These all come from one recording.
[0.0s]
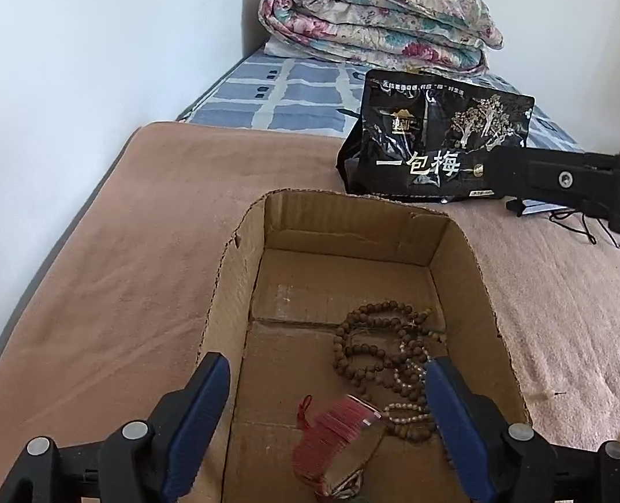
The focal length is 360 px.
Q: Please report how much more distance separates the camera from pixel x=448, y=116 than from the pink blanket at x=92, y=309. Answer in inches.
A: 3.9 inches.
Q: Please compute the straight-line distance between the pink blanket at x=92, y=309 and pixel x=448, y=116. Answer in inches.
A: 15.7 inches.
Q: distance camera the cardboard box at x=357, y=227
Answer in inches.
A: 11.9 inches.
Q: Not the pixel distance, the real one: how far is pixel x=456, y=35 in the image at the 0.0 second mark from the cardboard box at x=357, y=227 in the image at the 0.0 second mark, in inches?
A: 36.7 inches.
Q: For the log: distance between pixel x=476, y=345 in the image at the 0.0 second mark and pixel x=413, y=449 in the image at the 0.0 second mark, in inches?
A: 3.2 inches.
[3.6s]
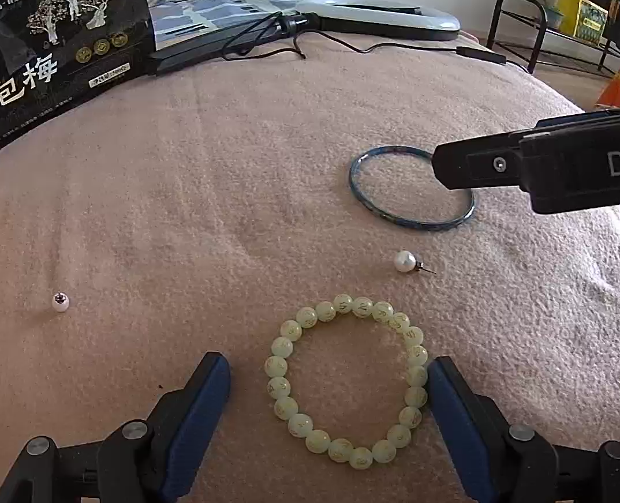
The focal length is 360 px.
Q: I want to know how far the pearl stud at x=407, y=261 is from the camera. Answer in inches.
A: 5.6 inches.
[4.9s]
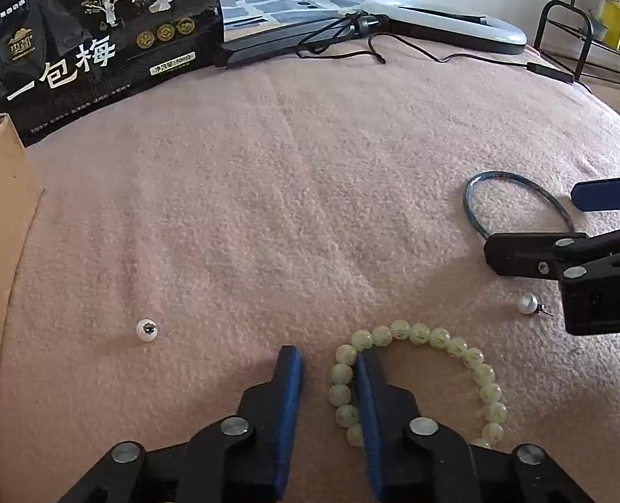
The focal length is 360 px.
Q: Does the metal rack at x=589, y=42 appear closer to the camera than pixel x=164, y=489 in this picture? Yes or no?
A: No.
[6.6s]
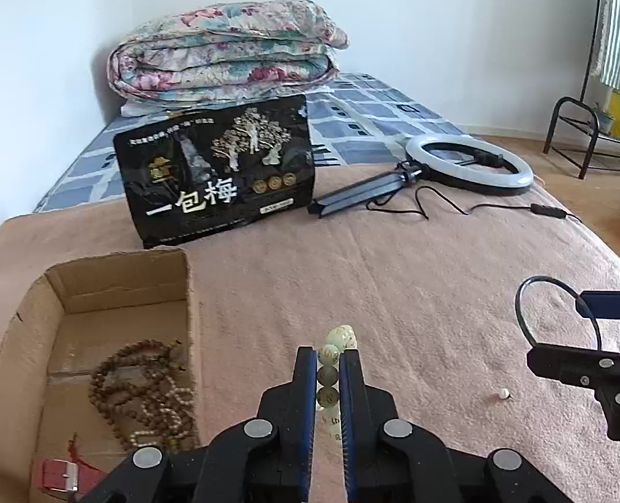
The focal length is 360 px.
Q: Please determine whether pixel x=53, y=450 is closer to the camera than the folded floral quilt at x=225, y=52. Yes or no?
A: Yes.
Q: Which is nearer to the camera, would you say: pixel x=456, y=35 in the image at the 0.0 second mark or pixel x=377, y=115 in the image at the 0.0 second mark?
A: Pixel x=377, y=115 in the image at the 0.0 second mark.
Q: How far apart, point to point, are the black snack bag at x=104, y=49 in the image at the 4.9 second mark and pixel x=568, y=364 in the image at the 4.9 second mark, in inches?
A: 15.5 inches.
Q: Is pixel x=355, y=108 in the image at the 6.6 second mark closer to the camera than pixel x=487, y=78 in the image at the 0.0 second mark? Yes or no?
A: Yes.
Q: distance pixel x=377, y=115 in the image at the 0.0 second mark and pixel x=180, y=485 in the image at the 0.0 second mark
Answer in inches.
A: 13.6 inches.
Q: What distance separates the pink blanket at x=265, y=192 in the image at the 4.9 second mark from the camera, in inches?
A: 7.0 inches.
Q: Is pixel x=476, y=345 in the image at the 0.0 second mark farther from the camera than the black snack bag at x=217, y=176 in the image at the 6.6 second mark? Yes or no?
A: No.
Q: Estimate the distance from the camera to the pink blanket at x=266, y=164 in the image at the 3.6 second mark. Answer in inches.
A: 7.7 inches.
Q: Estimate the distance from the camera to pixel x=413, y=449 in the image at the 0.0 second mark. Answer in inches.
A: 7.7 inches.
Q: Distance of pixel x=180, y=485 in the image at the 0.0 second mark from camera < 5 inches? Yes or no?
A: Yes.
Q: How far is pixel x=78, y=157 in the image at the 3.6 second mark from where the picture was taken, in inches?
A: 8.4 inches.
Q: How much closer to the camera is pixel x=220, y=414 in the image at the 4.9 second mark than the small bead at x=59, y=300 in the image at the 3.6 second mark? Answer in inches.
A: 0.9 inches.
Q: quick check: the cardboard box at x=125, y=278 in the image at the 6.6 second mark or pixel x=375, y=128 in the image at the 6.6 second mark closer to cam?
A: The cardboard box at x=125, y=278 in the image at the 6.6 second mark.
